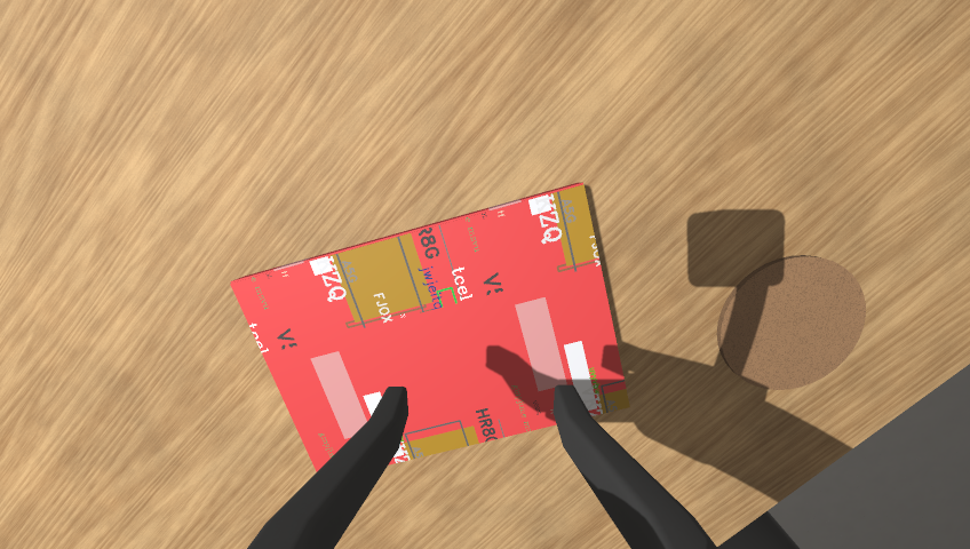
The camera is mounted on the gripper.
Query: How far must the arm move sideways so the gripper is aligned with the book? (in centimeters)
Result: left: 2.2 centimeters
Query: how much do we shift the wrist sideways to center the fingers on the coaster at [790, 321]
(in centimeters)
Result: right: 19.2 centimeters
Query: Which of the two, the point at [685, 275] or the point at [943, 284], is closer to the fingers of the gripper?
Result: the point at [685, 275]
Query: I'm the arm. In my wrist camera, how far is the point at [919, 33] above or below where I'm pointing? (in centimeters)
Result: up: 15.6 centimeters
